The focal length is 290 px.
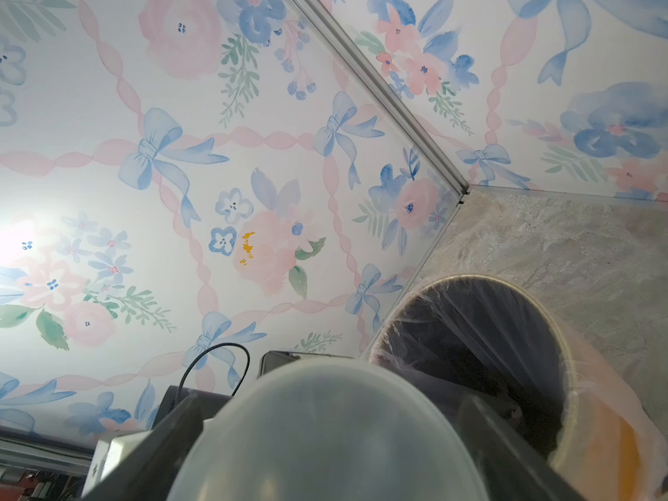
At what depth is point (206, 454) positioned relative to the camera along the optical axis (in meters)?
0.088

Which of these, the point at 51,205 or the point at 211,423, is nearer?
the point at 211,423

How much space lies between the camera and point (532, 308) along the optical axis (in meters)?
0.273

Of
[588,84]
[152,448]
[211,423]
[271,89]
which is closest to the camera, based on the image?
[152,448]

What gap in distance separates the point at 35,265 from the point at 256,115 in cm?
46.6

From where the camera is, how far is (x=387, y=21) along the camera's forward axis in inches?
20.47

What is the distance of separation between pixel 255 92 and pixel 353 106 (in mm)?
224

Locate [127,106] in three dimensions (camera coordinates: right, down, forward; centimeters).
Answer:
(-36.0, -23.5, 51.3)

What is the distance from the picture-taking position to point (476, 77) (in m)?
0.503

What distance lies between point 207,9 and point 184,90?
0.145m

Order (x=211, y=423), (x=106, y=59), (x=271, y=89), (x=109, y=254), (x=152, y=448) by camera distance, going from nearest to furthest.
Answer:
1. (x=152, y=448)
2. (x=211, y=423)
3. (x=106, y=59)
4. (x=109, y=254)
5. (x=271, y=89)

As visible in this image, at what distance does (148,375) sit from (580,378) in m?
0.753

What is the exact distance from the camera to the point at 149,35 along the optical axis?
1.664 ft

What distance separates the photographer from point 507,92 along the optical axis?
1.605ft

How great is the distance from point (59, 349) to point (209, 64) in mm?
582

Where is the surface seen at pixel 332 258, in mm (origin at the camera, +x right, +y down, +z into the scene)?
(-5, 20, 750)

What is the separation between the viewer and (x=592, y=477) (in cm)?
22.1

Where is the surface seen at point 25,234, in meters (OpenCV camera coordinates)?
(-0.519, -0.026, 0.498)

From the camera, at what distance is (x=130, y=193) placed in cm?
54.1

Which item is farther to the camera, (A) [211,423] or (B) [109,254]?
(B) [109,254]

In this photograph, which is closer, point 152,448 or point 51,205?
point 152,448

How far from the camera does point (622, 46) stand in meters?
0.336

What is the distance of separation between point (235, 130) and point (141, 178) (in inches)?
7.57
